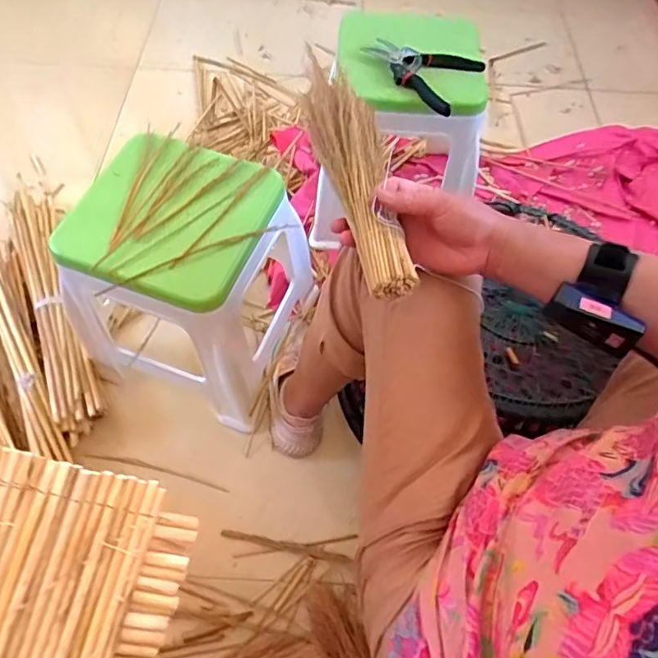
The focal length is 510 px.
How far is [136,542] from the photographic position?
38.5cm

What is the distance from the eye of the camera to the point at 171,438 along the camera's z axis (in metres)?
0.87

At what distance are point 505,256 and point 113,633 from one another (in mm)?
431

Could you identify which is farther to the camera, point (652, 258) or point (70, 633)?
point (652, 258)

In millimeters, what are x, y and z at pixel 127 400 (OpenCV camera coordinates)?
(-349, 124, 890)

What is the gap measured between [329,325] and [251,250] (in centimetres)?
14.5

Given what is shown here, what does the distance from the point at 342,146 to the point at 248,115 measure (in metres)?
0.81

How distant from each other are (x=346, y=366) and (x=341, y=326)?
0.06 meters

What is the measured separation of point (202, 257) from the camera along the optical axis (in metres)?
0.63

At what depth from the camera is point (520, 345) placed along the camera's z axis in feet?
2.26

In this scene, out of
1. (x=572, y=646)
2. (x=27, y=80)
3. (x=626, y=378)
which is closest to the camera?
(x=572, y=646)

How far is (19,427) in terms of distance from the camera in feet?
2.67

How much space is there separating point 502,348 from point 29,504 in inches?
21.90

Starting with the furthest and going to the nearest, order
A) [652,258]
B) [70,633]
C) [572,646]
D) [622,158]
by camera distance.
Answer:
[622,158] > [652,258] > [70,633] > [572,646]

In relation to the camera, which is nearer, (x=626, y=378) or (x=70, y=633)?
(x=70, y=633)

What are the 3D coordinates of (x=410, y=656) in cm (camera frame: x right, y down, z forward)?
(6.1, 24.8, 39.4)

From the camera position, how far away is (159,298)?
0.63m

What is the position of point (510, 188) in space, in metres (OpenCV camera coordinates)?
(0.392, -0.304, 1.115)

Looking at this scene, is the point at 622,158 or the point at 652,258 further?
the point at 622,158

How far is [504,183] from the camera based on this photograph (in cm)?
111.8

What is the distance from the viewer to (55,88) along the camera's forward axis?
1697 mm

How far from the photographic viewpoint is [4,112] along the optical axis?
173.4cm

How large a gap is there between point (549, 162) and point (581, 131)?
14.9 centimetres
